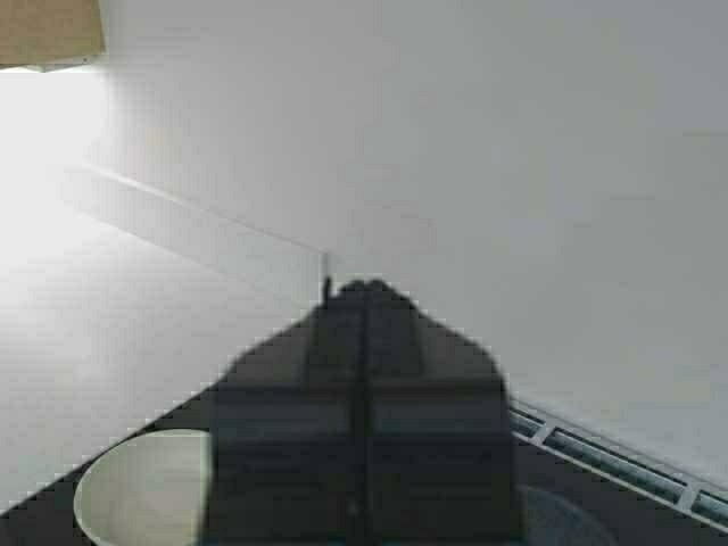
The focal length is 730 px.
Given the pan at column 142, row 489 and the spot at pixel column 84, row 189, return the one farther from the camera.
The spot at pixel column 84, row 189.
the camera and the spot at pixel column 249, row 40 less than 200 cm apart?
Yes.
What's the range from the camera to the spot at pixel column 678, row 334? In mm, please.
749 mm.
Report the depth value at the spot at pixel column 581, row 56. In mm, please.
705 mm.
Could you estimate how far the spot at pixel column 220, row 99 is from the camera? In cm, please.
100.3 cm.
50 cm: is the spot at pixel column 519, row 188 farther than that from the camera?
Yes.
